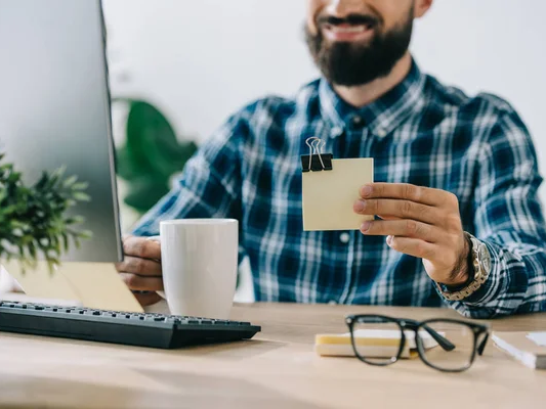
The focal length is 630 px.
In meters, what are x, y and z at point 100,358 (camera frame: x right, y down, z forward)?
(-0.20, 0.18, 0.74)

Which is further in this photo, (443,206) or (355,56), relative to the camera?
(355,56)

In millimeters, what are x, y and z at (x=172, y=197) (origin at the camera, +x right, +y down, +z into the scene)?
(-258, -17, 1635)

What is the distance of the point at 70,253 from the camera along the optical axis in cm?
82

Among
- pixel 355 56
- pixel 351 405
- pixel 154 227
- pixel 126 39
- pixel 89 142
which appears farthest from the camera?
pixel 126 39

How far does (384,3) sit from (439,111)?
1.16ft

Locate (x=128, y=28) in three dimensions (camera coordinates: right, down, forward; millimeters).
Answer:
(-707, -866, 3112)

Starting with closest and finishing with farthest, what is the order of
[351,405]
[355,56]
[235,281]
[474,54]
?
1. [351,405]
2. [235,281]
3. [355,56]
4. [474,54]

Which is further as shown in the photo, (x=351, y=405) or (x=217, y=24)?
(x=217, y=24)

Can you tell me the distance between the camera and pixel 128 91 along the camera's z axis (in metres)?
3.11

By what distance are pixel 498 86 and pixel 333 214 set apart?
1934 mm

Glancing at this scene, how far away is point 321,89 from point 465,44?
45.6 inches

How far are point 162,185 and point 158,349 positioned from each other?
2184 mm

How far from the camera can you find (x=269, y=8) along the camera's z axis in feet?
9.40

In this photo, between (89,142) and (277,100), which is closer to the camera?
(89,142)

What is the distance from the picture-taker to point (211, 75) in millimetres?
2988

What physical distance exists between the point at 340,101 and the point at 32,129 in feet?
3.14

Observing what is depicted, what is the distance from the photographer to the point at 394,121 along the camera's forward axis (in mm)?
1579

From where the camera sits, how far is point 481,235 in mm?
1394

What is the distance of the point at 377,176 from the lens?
61.7 inches

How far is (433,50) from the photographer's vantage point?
2618 millimetres

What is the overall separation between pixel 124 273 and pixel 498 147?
0.92 m

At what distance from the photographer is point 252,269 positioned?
1650 millimetres
